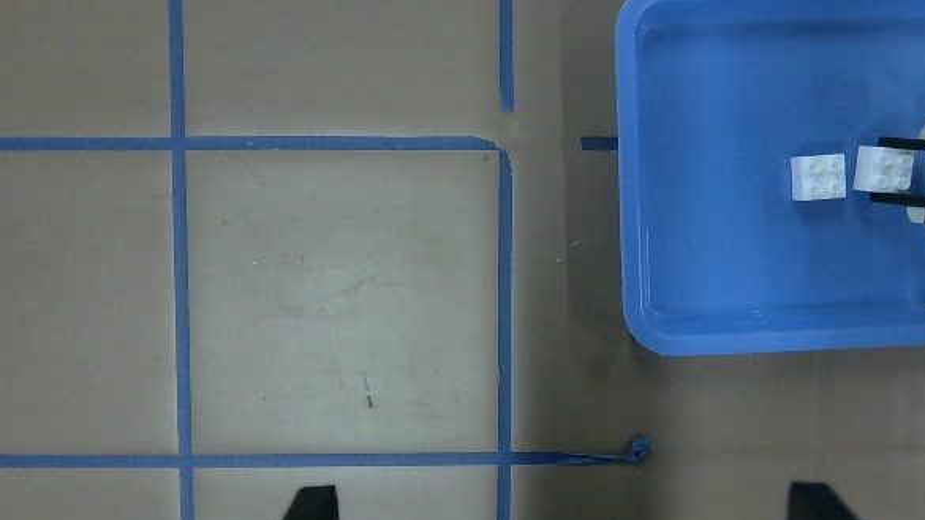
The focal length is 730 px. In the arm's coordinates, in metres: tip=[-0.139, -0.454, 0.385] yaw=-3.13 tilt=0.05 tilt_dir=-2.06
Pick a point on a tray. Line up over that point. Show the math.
Tray: pixel (747, 75)
Where the gripper would land: (514, 273)
Offset right in the image ~ 0.174 m
Offset up in the image ~ 0.147 m
Image right, in the arm's axes = (cos(yaw), sin(yaw)) = (cos(-3.13), sin(-3.13)) = (-1.000, -0.012)
Image up, in the arm's axes = (-sin(yaw), cos(yaw)) = (0.012, -1.000)
Move = offset right * image right + offset up * image up = 0.174 * (-1.000, -0.012) + 0.147 * (0.012, -1.000) = (-0.172, -0.149) m
Target = tip + move = (-0.139, -0.454) + (-0.172, -0.149) = (-0.311, -0.603) m
Length of the move = sqrt((-0.172)**2 + (-0.149)**2) = 0.228 m
Lined up before the move (within 0.02 m)? 0.228 >= 0.02, so no
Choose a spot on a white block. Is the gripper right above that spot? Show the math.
White block: pixel (816, 174)
Where the gripper would land: (514, 273)
Offset right in the image ~ 0.218 m
Offset up in the image ~ 0.072 m
Image right, in the arm's axes = (cos(yaw), sin(yaw)) = (cos(-3.13), sin(-3.13)) = (-1.000, -0.012)
Image up, in the arm's axes = (-sin(yaw), cos(yaw)) = (0.012, -1.000)
Move = offset right * image right + offset up * image up = 0.218 * (-1.000, -0.012) + 0.072 * (0.012, -1.000) = (-0.217, -0.075) m
Target = tip + move = (-0.139, -0.454) + (-0.217, -0.075) = (-0.356, -0.529) m
Length of the move = sqrt((-0.217)**2 + (-0.075)**2) = 0.230 m
Lined up (within 0.02 m)? 0.230 >= 0.02, so no
